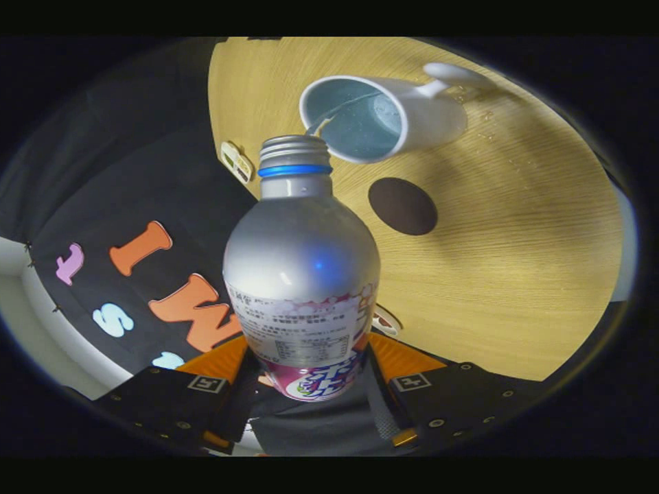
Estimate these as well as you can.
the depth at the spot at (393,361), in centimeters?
The camera is 9.7cm from the spot at (393,361).
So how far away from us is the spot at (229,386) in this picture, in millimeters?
69mm or so.
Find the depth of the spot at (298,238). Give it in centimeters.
Estimated at 7.3cm.
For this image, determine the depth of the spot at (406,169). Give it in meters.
Roughly 0.183m from the viewpoint.
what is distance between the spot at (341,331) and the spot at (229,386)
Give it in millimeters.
About 55mm apart.
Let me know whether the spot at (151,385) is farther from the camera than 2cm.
yes
